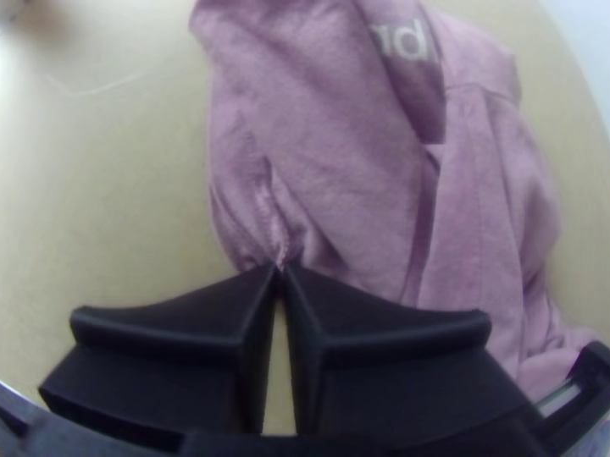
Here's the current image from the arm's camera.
<question>What's the range from the camera to the bunched pink cloth t-shirt at (350, 170)? Give it in centimetres. Don't use digits.</question>
<answer>ten centimetres</answer>
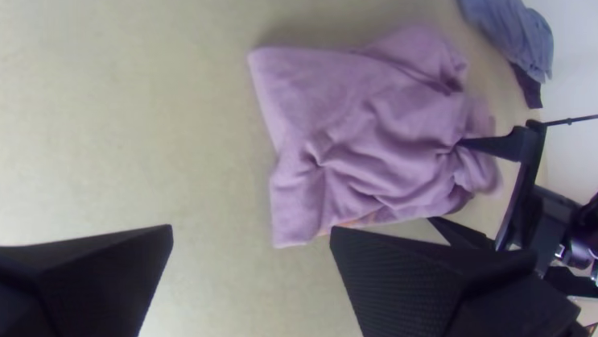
<question>What's the range from the camera to the spot at (101, 63)? Give it in centimetres. Don't use digits.</question>
<answer>fifteen centimetres</answer>
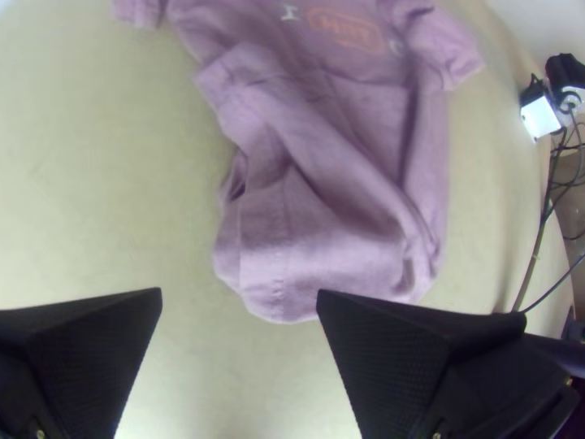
<question>What's the range from the camera to the shirt at (306, 220)? Give it in centimetres. Don't use digits.</question>
<answer>thirteen centimetres</answer>
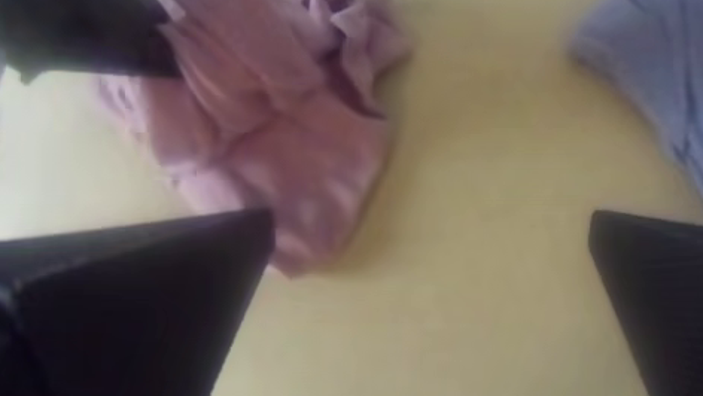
<question>What's the range from the camera to the t-shirt at (295, 154)? Give it in centimetres. Don't use digits.</question>
<answer>thirty-one centimetres</answer>
